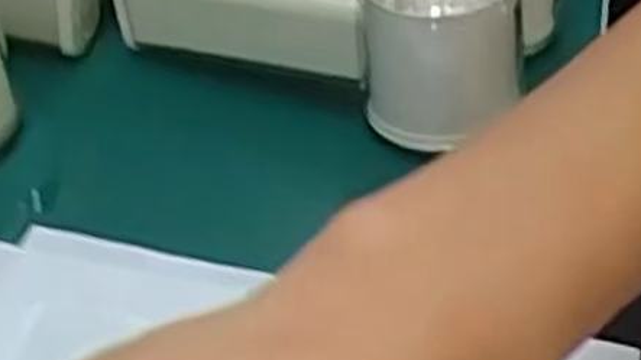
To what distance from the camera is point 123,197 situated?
1.386 ft

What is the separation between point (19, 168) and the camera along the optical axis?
1.406ft

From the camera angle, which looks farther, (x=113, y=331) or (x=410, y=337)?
(x=113, y=331)

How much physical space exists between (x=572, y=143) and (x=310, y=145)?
184 millimetres

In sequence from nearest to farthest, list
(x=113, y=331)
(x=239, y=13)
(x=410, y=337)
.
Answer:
(x=410, y=337) < (x=113, y=331) < (x=239, y=13)

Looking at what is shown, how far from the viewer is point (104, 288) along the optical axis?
13.55 inches

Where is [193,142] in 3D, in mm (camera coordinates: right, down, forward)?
(-47, -14, 424)

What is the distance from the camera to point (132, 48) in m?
0.441

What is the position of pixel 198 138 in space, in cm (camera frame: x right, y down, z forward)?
(-4.5, -1.6, 42.4)

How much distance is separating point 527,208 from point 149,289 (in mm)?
152

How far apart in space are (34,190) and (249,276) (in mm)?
114

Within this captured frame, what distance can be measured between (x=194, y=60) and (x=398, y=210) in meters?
0.215

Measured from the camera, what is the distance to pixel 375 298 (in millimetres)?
216

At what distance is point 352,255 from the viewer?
22.4cm

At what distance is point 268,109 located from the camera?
424 mm

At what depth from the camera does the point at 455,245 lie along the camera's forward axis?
22.4 cm

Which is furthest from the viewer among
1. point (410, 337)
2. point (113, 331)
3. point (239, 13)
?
point (239, 13)

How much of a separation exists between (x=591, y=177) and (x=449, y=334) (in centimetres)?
4.9

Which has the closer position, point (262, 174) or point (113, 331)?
point (113, 331)

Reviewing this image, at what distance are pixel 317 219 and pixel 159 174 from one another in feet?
0.206

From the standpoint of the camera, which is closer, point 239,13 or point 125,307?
point 125,307

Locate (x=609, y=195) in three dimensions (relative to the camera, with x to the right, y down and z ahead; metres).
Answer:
(0.060, 0.003, 0.233)

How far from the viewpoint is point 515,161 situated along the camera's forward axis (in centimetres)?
23.8
